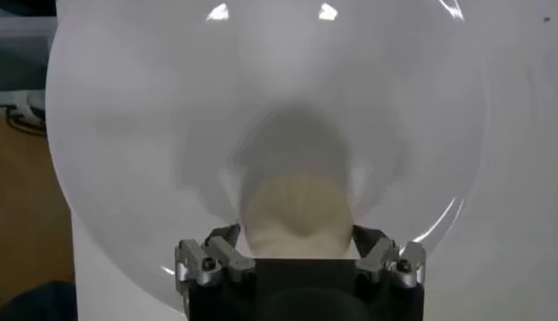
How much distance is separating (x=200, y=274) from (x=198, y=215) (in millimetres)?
124

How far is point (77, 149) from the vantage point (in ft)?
0.698

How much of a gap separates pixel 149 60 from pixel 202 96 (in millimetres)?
44

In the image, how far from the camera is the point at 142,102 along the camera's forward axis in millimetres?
222

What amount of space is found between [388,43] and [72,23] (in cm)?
22.7

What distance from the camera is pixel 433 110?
24.2 centimetres

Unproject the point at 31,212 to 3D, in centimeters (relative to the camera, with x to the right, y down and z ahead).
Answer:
(-83.5, 17.6, 100.4)

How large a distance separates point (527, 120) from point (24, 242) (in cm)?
135.4

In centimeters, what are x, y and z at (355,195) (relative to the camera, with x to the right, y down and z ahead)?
(6.4, 2.9, 24.8)

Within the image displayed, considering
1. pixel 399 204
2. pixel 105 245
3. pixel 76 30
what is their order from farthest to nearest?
pixel 399 204
pixel 105 245
pixel 76 30

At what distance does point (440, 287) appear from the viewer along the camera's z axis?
0.872ft

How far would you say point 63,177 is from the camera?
211 millimetres

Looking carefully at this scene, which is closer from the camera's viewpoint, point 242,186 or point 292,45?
point 292,45

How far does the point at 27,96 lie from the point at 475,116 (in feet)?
3.058

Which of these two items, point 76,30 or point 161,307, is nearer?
point 76,30

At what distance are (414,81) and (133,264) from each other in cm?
27.0

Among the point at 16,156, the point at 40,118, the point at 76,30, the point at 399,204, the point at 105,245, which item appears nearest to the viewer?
the point at 76,30

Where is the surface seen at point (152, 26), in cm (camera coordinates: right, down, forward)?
(-9.0, -9.5, 21.2)

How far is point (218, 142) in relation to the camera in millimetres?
244

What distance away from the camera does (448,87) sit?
0.780 feet

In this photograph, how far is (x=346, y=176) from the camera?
0.803ft

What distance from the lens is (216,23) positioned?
22.2 centimetres
